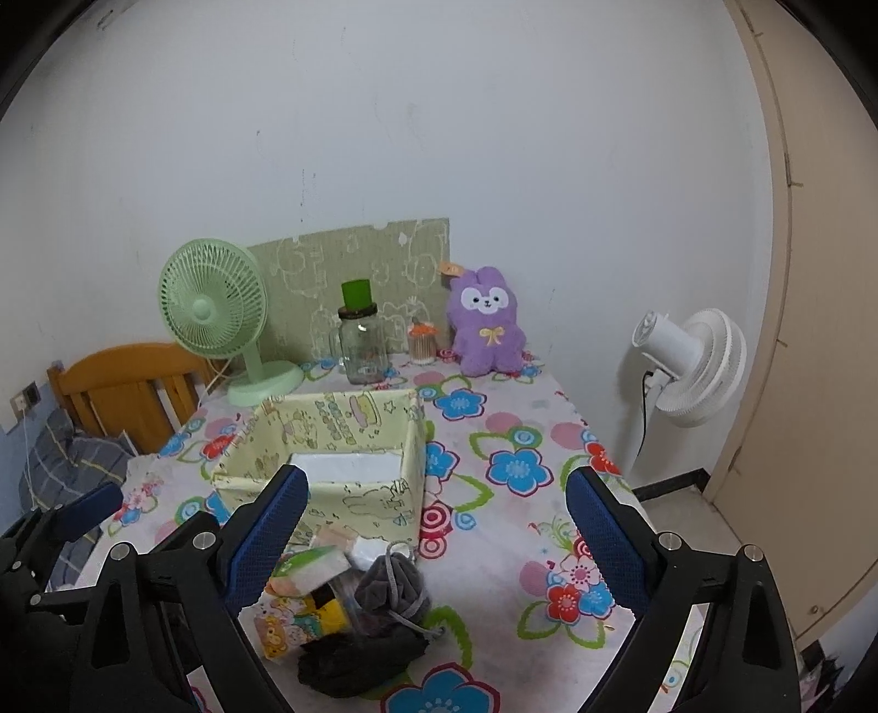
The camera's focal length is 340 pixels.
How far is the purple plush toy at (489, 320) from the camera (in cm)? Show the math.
Real span ≈ 12.0 cm
Edges: (452, 326), (515, 317)
Span in the image = sqrt((515 - 452)^2 + (326 - 317)^2) = 64 px
Distance = focal length * real span / span in the image = 340 * 12.0 / 64 = 63.8 cm
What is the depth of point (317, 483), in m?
0.255
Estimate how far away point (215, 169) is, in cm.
52.4
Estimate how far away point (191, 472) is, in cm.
40.1
